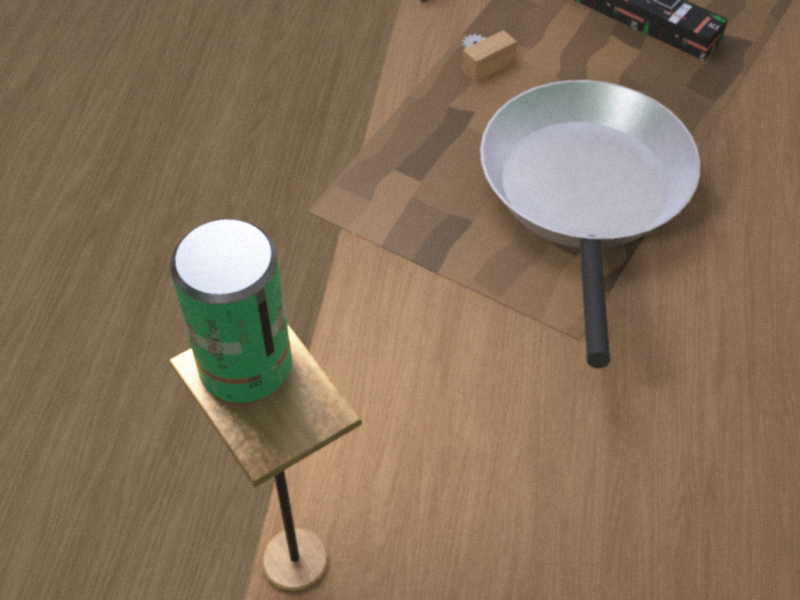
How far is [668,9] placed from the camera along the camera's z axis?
140.5 cm

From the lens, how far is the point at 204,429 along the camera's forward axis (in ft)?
7.048

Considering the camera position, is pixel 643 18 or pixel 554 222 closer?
pixel 554 222

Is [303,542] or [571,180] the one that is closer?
[303,542]

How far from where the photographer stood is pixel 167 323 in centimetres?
229.6

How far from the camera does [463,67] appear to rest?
1.387 metres

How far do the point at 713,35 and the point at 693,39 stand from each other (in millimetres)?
24

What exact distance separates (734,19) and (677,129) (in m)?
0.266

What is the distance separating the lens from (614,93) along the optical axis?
1.313 metres

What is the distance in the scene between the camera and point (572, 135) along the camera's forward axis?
1320 mm

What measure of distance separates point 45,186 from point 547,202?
5.208 ft

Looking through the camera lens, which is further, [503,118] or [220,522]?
[220,522]

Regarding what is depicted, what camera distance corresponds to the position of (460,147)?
51.75 inches

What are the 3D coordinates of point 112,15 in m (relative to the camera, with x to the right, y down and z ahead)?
(-0.727, -0.720, 2.869)

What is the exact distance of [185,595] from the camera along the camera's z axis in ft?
6.403

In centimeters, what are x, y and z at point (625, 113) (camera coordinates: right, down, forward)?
(26.2, -21.6, 131.6)

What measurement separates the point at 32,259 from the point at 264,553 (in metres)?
1.567
